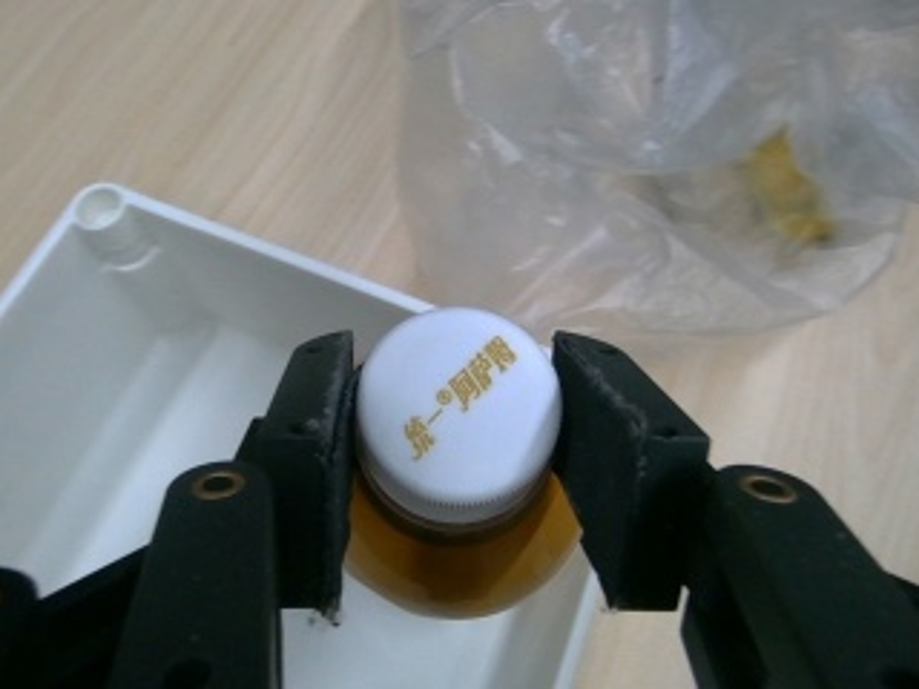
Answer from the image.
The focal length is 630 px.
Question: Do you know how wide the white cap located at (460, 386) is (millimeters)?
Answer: about 30 millimeters

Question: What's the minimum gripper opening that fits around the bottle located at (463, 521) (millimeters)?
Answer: about 28 millimeters

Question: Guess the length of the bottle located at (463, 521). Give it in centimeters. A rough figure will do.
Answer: about 5 centimeters

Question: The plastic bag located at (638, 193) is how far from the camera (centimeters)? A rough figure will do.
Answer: about 25 centimeters

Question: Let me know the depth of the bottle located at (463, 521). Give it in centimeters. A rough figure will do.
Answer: about 9 centimeters

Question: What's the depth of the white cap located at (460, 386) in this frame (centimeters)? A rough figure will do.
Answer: about 9 centimeters

